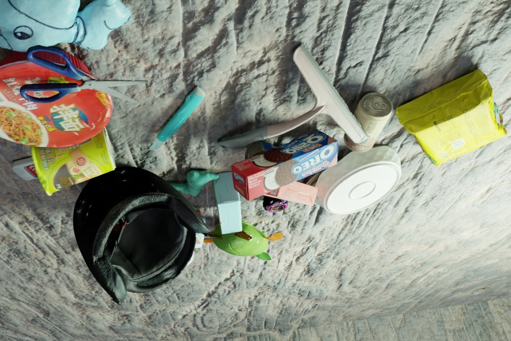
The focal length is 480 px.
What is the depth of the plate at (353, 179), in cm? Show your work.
Opposite edges: (321, 206), (396, 152)
Physical span ~ 20.8 cm
Span in pixels = sqrt((396 - 321)**2 + (206 - 152)**2) = 92 px
Distance from the camera = focal length * physical span / span in pixels = 480 * 20.8 / 92 = 108.5 cm
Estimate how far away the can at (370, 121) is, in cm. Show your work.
Opposite edges: (382, 94), (354, 151)
Physical span ~ 11.7 cm
Span in pixels = sqrt((382 - 354)**2 + (151 - 94)**2) = 64 px
Distance from the camera = focal length * physical span / span in pixels = 480 * 11.7 / 64 = 87.8 cm
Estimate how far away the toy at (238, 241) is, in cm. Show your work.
Opposite edges: (204, 239), (270, 259)
Physical span ~ 18.4 cm
Span in pixels = sqrt((270 - 204)**2 + (259 - 239)**2) = 69 px
Distance from the camera = focal length * physical span / span in pixels = 480 * 18.4 / 69 = 128.0 cm
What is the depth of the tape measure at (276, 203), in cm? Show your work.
Opposite edges: (262, 201), (286, 206)
Physical span ~ 5.9 cm
Span in pixels = sqrt((286 - 262)**2 + (206 - 201)**2) = 25 px
Distance from the camera = focal length * physical span / span in pixels = 480 * 5.9 / 25 = 113.3 cm
